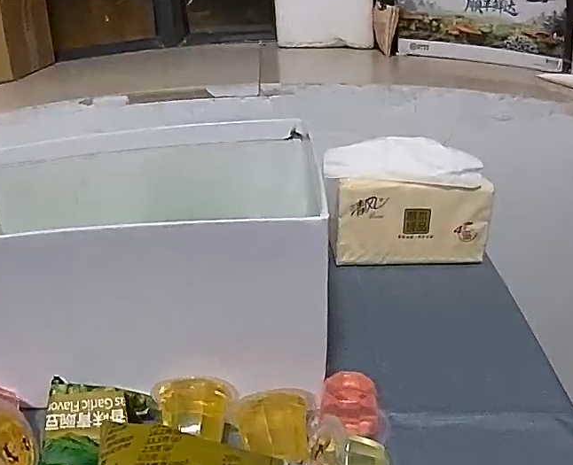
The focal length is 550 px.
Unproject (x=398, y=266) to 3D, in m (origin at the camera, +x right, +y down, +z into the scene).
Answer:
(0.097, 0.027, 0.465)

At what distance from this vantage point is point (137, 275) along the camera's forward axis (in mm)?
260

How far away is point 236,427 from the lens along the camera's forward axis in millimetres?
270

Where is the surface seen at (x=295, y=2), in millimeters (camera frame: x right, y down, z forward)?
(27, -393, 868)

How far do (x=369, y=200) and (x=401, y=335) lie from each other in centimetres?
11.6

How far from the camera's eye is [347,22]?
0.88 m

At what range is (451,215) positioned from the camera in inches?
17.54

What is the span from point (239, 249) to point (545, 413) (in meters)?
0.21

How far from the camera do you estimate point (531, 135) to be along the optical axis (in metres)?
0.58

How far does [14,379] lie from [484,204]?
38.0cm

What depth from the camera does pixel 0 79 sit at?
83.9 cm

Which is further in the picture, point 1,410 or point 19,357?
point 19,357

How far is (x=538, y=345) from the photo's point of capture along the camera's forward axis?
36.6cm

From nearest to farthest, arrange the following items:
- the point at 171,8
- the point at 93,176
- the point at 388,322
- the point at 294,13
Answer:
the point at 388,322 → the point at 93,176 → the point at 294,13 → the point at 171,8

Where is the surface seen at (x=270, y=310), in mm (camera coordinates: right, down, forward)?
(-8, 39, 272)

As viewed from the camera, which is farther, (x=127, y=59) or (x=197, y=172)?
(x=127, y=59)

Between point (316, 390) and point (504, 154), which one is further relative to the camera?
point (504, 154)

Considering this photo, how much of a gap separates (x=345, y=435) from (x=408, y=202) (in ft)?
0.80

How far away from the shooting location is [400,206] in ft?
1.44

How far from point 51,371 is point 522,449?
277mm

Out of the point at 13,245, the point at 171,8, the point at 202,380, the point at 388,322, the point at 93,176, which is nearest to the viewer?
the point at 13,245

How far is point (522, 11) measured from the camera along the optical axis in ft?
2.63

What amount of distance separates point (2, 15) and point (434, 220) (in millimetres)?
778
